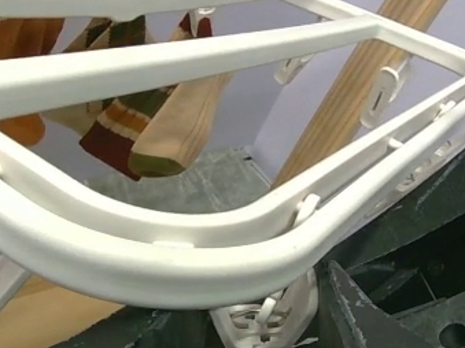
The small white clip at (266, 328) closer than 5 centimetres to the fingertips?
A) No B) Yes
B)
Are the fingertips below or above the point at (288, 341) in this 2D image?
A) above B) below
A)
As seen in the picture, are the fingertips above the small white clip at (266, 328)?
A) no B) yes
B)
